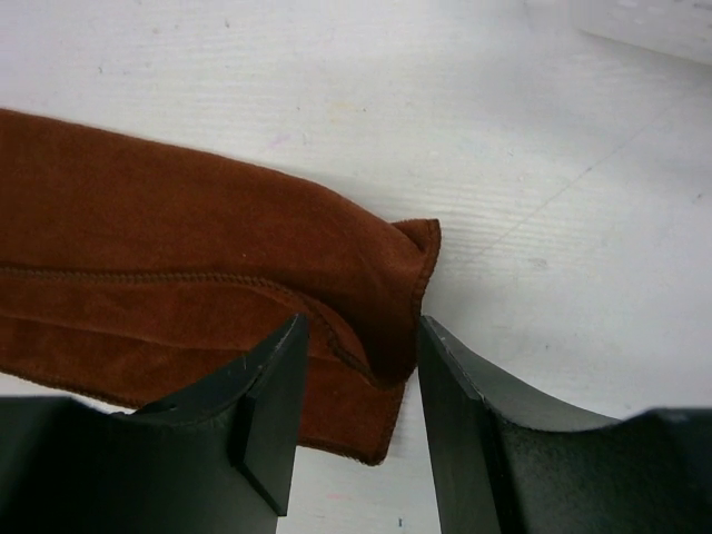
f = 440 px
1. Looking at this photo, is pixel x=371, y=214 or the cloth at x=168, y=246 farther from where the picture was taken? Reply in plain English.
From the camera's viewpoint, the farther of pixel x=371, y=214 and the cloth at x=168, y=246 is the cloth at x=168, y=246.
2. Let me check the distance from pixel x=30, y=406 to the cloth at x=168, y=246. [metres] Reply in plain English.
Taking depth into account, pixel x=30, y=406 and the cloth at x=168, y=246 are 0.22m apart.
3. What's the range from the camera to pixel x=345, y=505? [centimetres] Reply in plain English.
Measured from the camera, pixel x=345, y=505 is 22cm away.
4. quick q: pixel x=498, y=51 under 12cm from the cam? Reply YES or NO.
NO
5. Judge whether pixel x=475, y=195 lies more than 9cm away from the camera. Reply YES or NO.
YES
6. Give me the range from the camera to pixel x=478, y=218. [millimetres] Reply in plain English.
Seen from the camera, pixel x=478, y=218 lies at a depth of 213mm.
